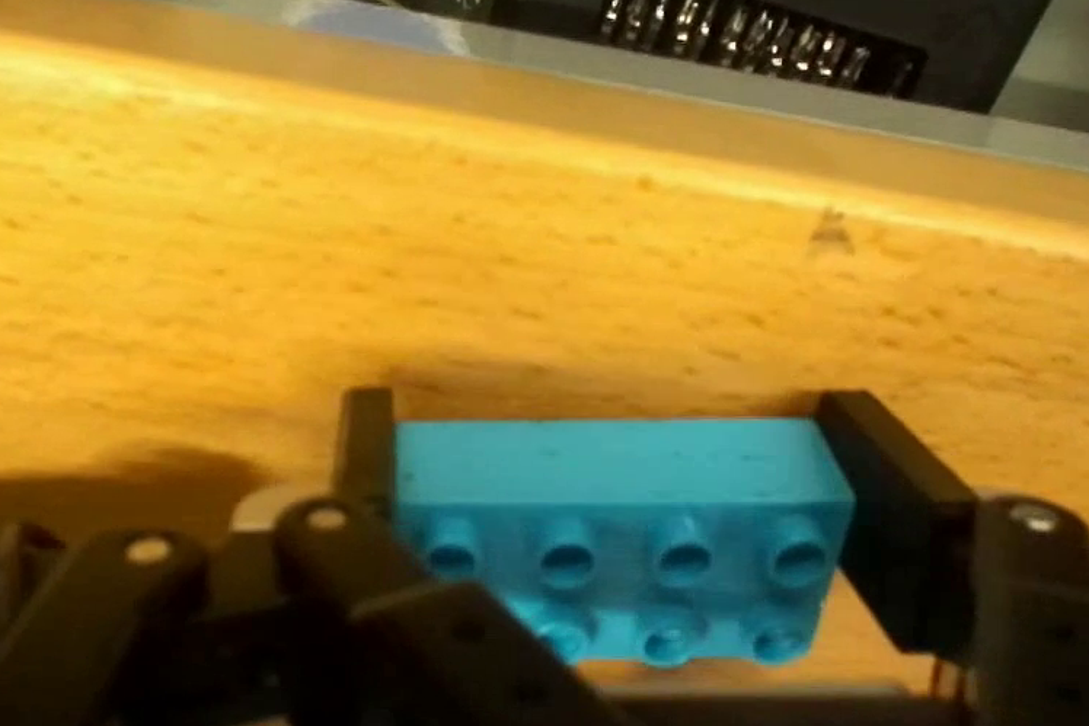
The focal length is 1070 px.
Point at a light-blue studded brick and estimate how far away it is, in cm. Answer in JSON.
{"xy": [648, 463], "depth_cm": 15.4}
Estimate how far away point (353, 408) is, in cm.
15.3
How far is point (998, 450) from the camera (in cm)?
17.4
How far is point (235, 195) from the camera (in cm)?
15.4
